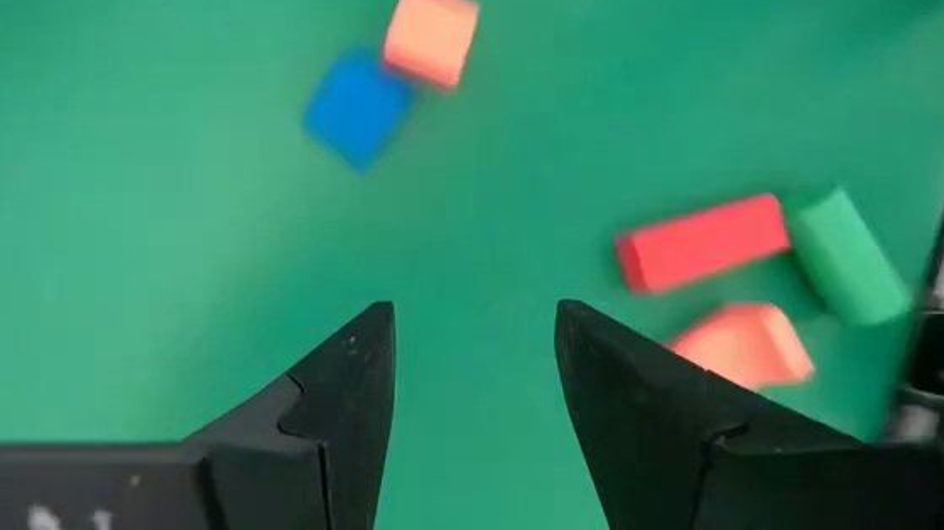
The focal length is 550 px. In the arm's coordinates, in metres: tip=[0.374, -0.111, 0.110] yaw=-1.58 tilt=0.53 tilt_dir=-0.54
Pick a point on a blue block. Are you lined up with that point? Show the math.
Blue block: at (360, 102)
Where the gripper would land: (372, 308)
Error right in the image ≈ -0.009 m
Error up in the image ≈ 0.076 m
Image right, in the arm's axes = (cos(yaw), sin(yaw)) = (cos(-1.58), sin(-1.58)) = (-0.009, -1.000)
Image up, in the arm's axes = (-sin(yaw), cos(yaw)) = (1.000, -0.009)
Move = error right × image right + error up × image up = -0.009 × (-0.009, -1.000) + 0.076 × (1.000, -0.009) = (0.076, 0.008) m
Target = tip + move = (0.374, -0.111) + (0.076, 0.008) = (0.450, -0.103) m
Length of the move = √(0.076² + 0.008²) = 0.076 m
Lined up (within 0.02 m)? 0.076 ≥ 0.02, so no
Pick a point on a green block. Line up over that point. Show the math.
Green block: at (855, 279)
Where the gripper would land: (372, 308)
Error right in the image ≈ 0.203 m
Error up in the image ≈ 0.011 m
Image right, in the arm's axes = (cos(yaw), sin(yaw)) = (cos(-1.58), sin(-1.58)) = (-0.009, -1.000)
Image up, in the arm's axes = (-sin(yaw), cos(yaw)) = (1.000, -0.009)
Move = error right × image right + error up × image up = 0.203 × (-0.009, -1.000) + 0.011 × (1.000, -0.009) = (0.009, -0.203) m
Target = tip + move = (0.374, -0.111) + (0.009, -0.203) = (0.383, -0.314) m
Length of the move = √(0.009² + (-0.203)²) = 0.203 m
Lined up to begin with (within 0.02 m)? 0.203 ≥ 0.02, so no
